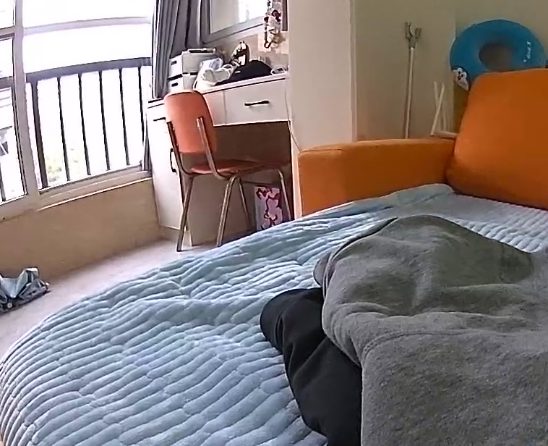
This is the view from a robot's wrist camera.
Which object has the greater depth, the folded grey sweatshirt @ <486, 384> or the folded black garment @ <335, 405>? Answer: The folded black garment.
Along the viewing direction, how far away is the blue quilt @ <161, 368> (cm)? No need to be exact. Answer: Approximately 41 centimeters.
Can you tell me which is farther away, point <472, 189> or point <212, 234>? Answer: Point <212, 234>.
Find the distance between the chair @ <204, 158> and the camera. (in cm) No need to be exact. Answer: Approximately 209 centimeters.
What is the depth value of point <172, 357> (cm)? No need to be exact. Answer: Approximately 43 centimeters.
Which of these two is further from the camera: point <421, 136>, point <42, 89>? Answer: Point <42, 89>.
